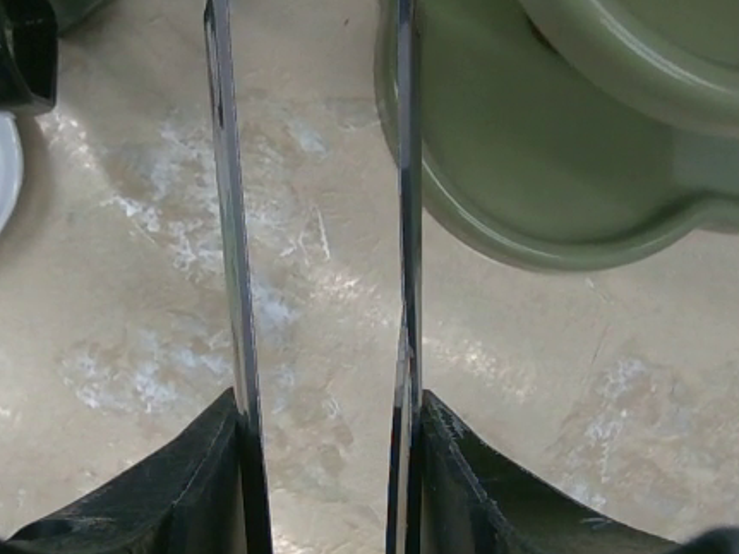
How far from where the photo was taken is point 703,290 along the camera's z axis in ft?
1.013

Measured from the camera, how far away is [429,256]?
289 mm

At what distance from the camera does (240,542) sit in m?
0.112

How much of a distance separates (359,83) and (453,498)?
224 millimetres

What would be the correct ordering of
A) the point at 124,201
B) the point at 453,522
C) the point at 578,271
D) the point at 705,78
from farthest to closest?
the point at 578,271 → the point at 124,201 → the point at 705,78 → the point at 453,522

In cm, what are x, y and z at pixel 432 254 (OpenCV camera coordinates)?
(2.6, -0.9, 28.9)

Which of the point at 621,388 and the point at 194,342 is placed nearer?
the point at 194,342

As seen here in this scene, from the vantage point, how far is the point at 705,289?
0.309m

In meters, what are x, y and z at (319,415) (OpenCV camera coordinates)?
(-0.021, 0.058, 0.281)

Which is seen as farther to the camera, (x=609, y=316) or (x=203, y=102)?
(x=609, y=316)

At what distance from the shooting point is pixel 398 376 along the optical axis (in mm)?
283

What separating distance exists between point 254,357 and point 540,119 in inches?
6.13

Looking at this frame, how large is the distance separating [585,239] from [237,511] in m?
0.220

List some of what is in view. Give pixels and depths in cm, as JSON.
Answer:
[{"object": "stand", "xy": [583, 192], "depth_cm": 29.3}]

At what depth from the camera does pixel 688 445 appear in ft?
1.009

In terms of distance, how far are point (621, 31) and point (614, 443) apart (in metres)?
0.204

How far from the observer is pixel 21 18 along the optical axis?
7.24 inches

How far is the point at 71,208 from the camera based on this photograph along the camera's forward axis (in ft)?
0.870
